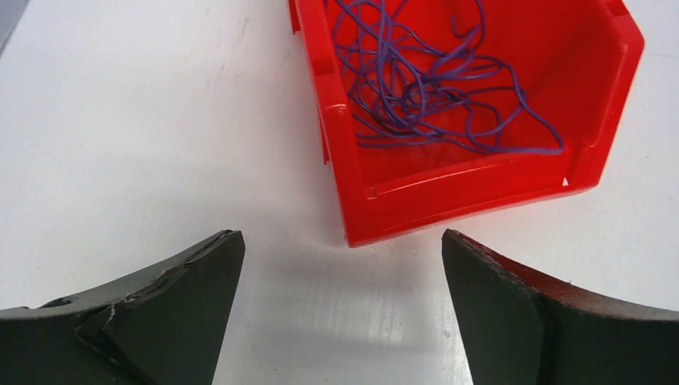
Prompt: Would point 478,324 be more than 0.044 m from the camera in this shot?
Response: Yes

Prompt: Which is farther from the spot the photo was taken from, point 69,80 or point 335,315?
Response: point 69,80

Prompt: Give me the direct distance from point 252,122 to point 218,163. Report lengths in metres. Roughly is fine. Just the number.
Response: 0.03

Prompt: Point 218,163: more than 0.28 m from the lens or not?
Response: No

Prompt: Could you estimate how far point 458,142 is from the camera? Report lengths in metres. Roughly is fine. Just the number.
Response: 0.20

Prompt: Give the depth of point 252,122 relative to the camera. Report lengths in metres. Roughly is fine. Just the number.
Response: 0.21

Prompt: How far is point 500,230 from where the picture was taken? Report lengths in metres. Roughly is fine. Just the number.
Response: 0.19

